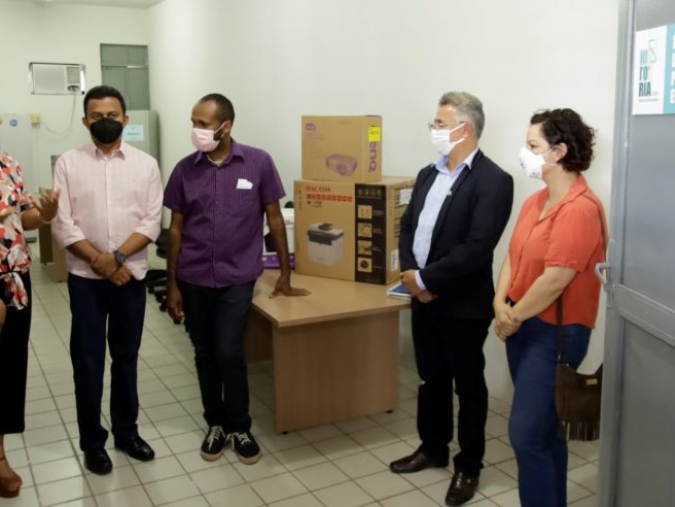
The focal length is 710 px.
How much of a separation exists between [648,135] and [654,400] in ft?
2.29

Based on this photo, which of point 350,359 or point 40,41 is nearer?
point 350,359

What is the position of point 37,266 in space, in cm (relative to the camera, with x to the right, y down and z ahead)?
(-314, 13, 739)

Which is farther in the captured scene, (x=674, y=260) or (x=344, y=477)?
(x=344, y=477)

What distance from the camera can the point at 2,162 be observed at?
274cm

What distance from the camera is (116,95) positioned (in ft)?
9.72

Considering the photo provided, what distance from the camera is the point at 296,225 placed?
147 inches

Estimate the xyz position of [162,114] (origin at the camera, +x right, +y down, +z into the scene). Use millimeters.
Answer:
(-2228, -1757, 8963)

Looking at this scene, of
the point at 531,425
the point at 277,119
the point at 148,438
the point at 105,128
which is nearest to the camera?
the point at 531,425

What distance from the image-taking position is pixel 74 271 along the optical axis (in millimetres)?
2931

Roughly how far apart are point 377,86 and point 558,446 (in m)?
2.82

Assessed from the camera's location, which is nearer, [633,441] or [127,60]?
[633,441]

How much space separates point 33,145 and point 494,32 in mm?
6704

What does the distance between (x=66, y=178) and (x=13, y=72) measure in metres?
6.40

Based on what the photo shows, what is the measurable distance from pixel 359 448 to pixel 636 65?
2.13 metres

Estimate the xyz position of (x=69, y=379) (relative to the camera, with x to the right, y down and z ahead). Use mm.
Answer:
(-1596, 751, 4206)

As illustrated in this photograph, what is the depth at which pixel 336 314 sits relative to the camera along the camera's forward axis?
3.08 m

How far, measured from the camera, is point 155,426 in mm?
3545

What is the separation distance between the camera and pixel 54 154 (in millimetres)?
8758

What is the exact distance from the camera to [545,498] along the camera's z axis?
7.62 ft

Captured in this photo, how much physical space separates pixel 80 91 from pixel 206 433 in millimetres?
6563

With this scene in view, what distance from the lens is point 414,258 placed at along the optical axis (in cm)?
291

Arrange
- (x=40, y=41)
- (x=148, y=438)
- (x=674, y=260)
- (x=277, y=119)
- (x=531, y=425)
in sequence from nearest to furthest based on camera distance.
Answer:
(x=674, y=260), (x=531, y=425), (x=148, y=438), (x=277, y=119), (x=40, y=41)
